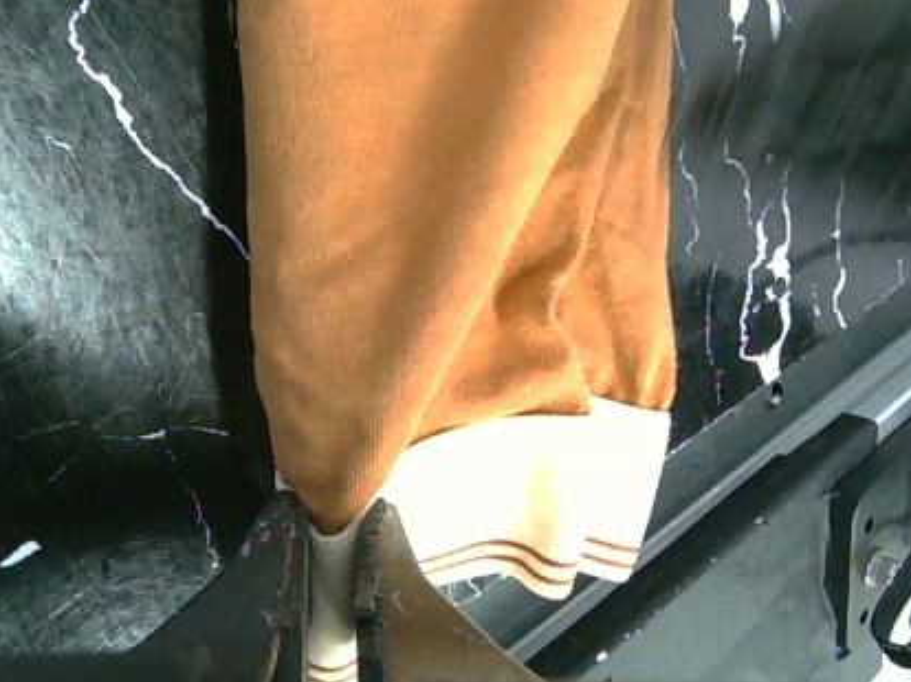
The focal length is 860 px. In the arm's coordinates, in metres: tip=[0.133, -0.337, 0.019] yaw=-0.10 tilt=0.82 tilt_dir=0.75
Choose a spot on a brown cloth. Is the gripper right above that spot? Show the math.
Brown cloth: at (458, 31)
Where the gripper would land: (304, 499)
Offset right in the picture ≈ 0.011 m
Offset up in the picture ≈ 0.079 m
Picture right, in the arm's axes = (cos(yaw), sin(yaw)) = (cos(-0.10), sin(-0.10)) = (0.995, -0.100)
Picture up, in the arm's axes = (-sin(yaw), cos(yaw)) = (0.100, 0.995)
Move = offset right × picture right + offset up × picture up = 0.011 × (0.995, -0.100) + 0.079 × (0.100, 0.995) = (0.019, 0.078) m
New position = tip + move = (0.133, -0.337) + (0.019, 0.078) = (0.152, -0.259) m
Length of the move = √(0.019² + 0.078²) = 0.080 m
Lined up (within 0.02 m)? 0.080 ≥ 0.02, so no
